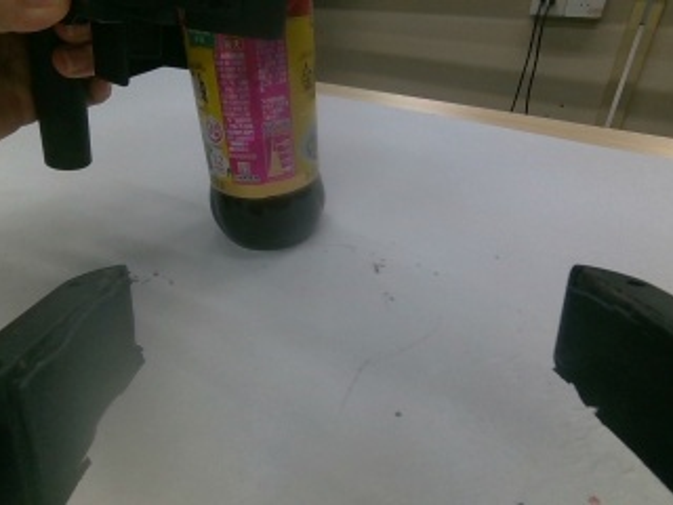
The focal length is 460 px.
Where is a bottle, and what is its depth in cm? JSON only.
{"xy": [251, 72], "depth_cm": 19.6}
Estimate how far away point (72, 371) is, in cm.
7.0
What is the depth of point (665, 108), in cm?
120.1
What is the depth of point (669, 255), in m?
0.23
